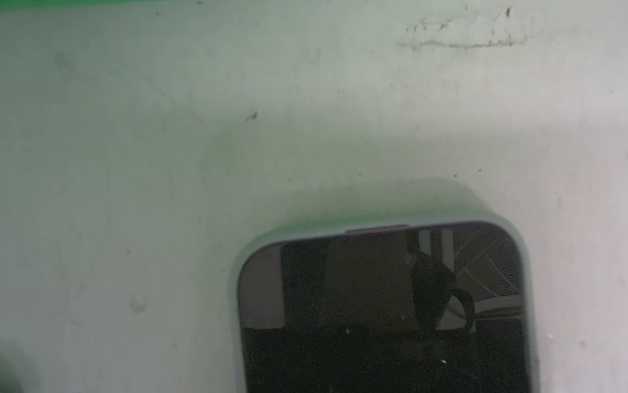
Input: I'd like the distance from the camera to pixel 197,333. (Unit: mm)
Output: Depth: 111 mm.
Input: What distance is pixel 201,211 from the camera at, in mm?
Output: The depth is 110 mm.
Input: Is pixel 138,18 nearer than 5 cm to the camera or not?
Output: no
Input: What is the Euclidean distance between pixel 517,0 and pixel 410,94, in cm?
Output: Best guess: 3.7 cm.
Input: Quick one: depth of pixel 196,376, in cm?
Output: It's roughly 11.1 cm from the lens.
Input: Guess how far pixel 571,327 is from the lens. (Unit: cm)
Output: 10.4 cm or so.
